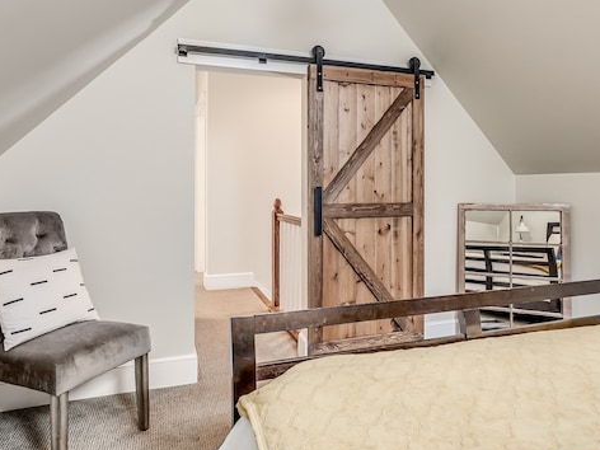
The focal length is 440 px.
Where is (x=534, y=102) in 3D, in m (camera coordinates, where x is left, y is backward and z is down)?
(-1.57, -2.84, -0.82)

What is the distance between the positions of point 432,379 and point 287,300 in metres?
3.01

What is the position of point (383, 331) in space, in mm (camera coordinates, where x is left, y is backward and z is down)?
(-609, -3223, 768)

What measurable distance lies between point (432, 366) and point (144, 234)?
6.65ft

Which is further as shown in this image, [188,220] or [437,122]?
[437,122]

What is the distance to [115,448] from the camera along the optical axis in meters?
2.15

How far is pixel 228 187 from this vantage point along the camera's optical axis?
541 centimetres

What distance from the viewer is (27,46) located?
5.16ft

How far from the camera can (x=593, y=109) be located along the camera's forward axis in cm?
256

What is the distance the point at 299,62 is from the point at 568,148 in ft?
6.45

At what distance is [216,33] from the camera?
109 inches

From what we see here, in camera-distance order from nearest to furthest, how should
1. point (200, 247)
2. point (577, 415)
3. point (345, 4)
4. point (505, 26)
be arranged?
point (577, 415) < point (505, 26) < point (345, 4) < point (200, 247)

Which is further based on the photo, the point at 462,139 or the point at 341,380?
the point at 462,139

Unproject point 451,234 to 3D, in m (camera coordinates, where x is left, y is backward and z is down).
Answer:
(-1.21, -3.46, 0.07)

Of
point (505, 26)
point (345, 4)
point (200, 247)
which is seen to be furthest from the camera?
point (200, 247)

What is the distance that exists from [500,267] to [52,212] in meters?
3.06

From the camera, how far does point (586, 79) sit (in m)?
2.40

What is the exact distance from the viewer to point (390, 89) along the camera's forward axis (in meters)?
3.14

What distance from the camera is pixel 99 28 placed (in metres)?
1.93

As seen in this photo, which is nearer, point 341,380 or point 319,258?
point 341,380

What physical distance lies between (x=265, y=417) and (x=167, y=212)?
1.93 meters

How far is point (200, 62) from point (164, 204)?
0.91 m

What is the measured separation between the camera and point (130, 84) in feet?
8.66
